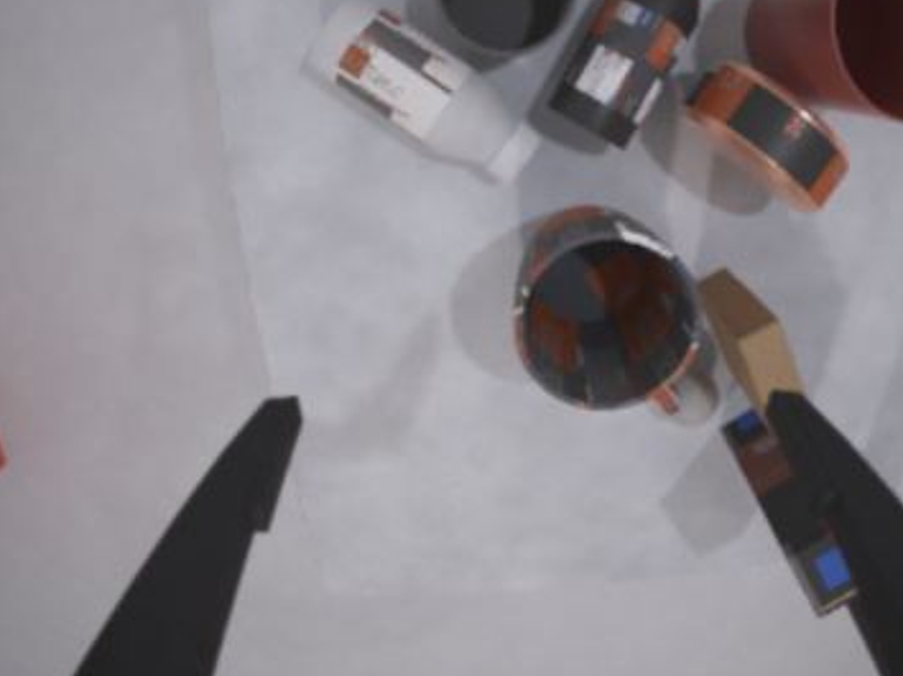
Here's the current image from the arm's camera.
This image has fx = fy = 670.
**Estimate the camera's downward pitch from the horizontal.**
67°.

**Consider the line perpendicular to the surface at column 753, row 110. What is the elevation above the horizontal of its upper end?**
55°.

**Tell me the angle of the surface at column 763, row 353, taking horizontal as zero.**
0°.

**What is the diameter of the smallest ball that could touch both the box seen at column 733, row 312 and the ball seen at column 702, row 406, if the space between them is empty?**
0.5 inches.

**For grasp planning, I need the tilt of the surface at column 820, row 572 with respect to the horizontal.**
0°.

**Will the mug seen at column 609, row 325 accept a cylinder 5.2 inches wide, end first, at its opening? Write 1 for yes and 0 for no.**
0

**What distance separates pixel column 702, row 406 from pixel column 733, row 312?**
2.7 inches.

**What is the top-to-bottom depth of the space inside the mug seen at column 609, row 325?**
3.5 inches.

